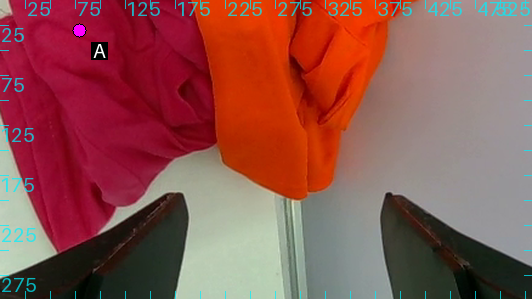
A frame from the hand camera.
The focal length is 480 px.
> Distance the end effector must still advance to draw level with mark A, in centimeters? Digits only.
15.4
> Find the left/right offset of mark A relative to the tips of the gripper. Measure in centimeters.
12.3 left
